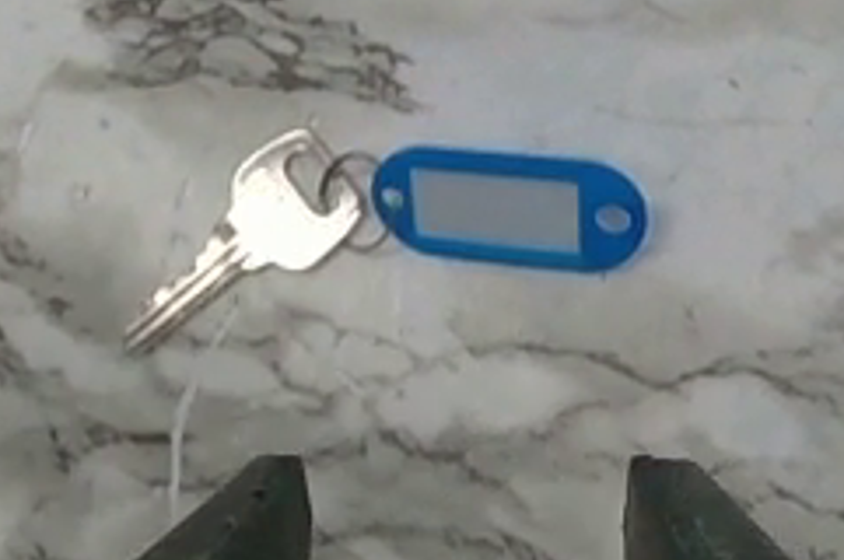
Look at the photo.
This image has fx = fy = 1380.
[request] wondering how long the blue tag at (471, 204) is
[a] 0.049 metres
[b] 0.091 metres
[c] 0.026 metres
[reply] [a] 0.049 metres
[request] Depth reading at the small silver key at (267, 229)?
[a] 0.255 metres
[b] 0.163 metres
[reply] [a] 0.255 metres
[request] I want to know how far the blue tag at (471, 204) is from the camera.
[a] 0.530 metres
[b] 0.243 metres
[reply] [b] 0.243 metres
